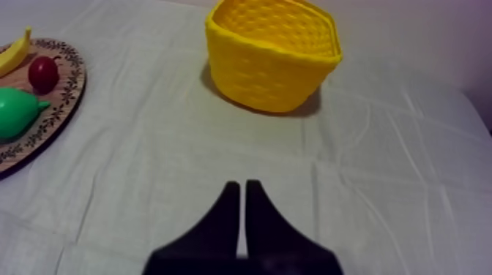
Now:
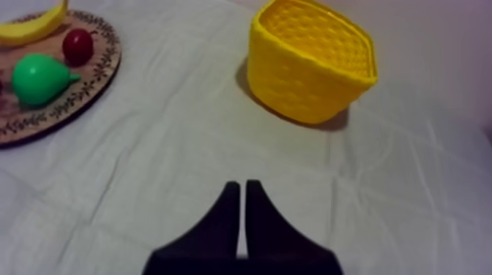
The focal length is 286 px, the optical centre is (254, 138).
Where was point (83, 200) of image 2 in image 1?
[67, 223]
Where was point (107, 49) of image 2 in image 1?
[72, 72]
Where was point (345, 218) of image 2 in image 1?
[329, 201]
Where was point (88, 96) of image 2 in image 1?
[59, 120]
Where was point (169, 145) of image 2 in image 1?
[142, 155]
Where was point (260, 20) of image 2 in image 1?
[213, 18]
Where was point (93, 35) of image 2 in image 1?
[56, 60]
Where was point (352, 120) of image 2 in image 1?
[325, 101]
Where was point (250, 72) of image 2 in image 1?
[213, 71]
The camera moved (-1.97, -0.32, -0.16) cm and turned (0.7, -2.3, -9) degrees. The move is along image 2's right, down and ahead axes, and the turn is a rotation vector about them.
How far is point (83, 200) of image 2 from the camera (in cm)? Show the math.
Same point in image 1: (67, 223)
Lens distortion: too large to triangulate
Depth by eye ≈ 23.4 cm
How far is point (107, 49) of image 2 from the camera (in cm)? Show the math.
Same point in image 1: (72, 72)
Lens distortion: too large to triangulate
Depth by eye ≈ 35.9 cm
